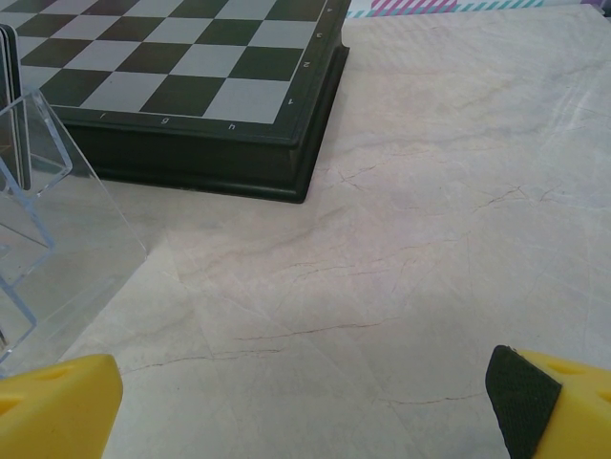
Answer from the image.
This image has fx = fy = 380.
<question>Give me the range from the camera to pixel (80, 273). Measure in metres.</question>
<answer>0.173 metres</answer>
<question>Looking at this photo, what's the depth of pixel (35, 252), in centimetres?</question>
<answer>15.0 centimetres</answer>
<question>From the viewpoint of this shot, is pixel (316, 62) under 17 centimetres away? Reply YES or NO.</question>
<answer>NO</answer>
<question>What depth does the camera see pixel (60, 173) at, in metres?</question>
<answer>0.147 metres</answer>
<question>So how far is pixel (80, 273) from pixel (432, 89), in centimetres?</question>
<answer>25.7 centimetres</answer>
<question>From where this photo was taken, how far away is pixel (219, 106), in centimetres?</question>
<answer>20.8 centimetres</answer>
